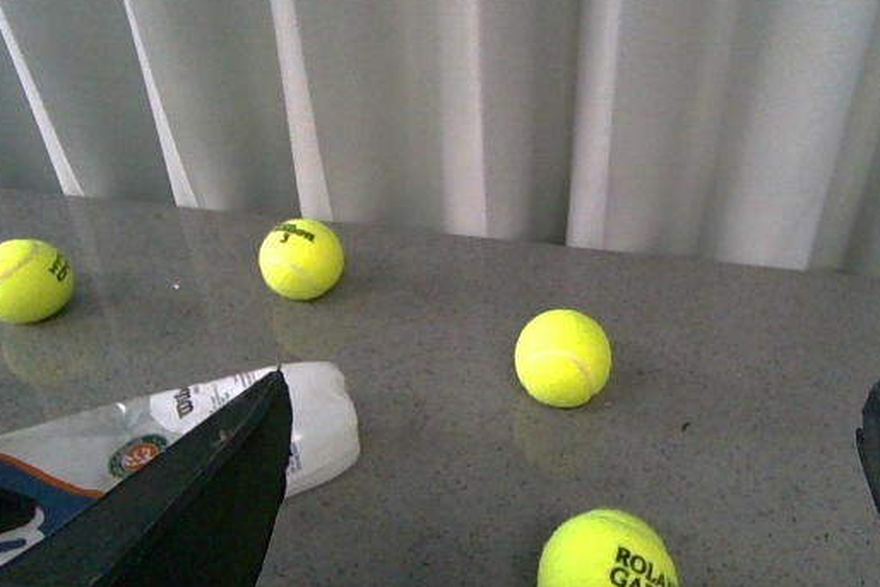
Q1. Forward gap along the gripper's axis between gripper tips and the ball seen at (608, 584) (centimetres)?
A1. About 11.7 cm

Q2. what's the side-to-side gap from the fingers to the ball seen at (608, 584)
I need it in centimetres.
A2. Right: 3.8 cm

